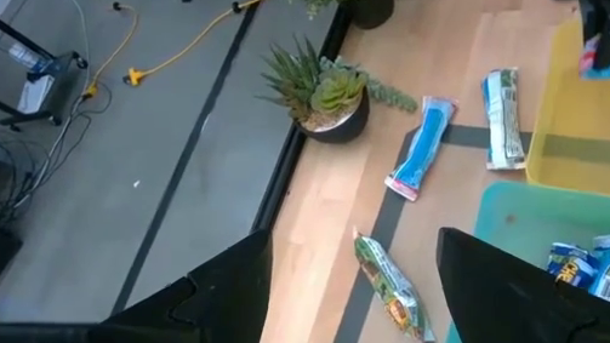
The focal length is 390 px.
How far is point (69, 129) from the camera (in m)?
2.874
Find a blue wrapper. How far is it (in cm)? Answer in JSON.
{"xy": [405, 179], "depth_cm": 44.8}
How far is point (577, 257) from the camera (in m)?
0.340
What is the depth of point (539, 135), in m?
0.385
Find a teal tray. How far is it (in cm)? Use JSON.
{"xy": [534, 216], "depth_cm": 38.5}
